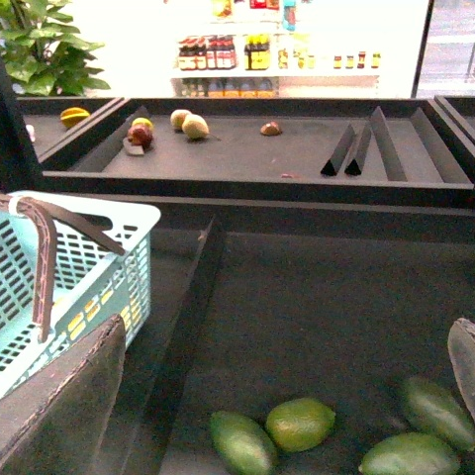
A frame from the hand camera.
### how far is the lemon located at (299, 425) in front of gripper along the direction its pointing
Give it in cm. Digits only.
21.2

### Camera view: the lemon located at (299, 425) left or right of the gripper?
right

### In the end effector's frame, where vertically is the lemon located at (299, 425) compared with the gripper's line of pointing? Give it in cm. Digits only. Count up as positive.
-34.1

